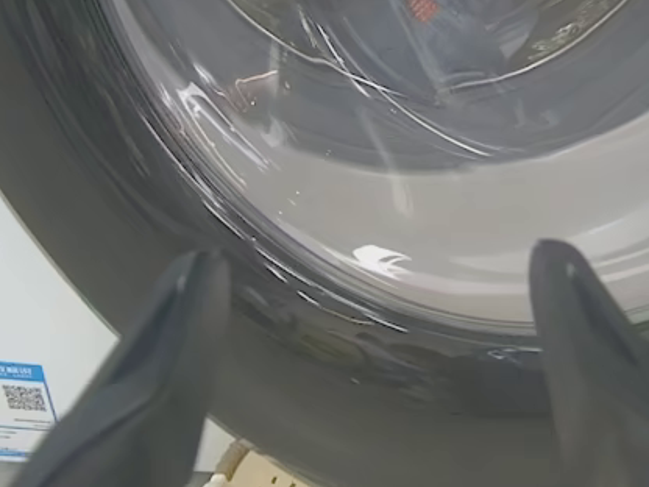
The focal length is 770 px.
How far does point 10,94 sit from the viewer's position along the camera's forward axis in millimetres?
346

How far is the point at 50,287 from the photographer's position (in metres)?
0.47

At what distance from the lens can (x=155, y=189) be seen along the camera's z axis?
360mm

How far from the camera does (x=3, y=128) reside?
35.5 cm

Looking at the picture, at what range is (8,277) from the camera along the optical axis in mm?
469

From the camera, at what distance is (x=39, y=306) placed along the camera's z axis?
485mm

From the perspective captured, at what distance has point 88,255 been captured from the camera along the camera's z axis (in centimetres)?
37.3

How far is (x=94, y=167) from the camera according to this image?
365 millimetres

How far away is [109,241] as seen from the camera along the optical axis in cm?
36.9
